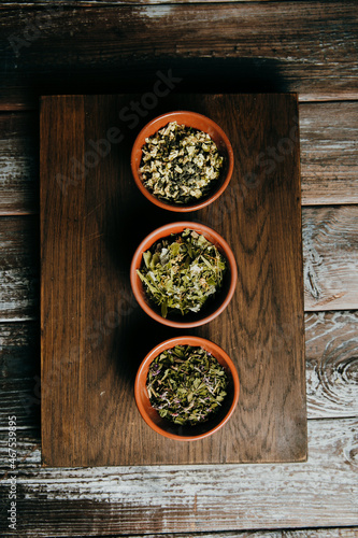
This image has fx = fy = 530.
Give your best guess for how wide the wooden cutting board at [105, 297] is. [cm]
Something like 25.2 cm.
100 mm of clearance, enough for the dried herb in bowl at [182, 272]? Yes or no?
Yes
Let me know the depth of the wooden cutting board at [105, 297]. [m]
It's 0.512 m away.
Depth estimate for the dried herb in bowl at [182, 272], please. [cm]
Its depth is about 47.6 cm.
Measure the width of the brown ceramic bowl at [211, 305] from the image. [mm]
That'd be about 93 mm.
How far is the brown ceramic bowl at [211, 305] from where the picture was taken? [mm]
It's about 477 mm away.
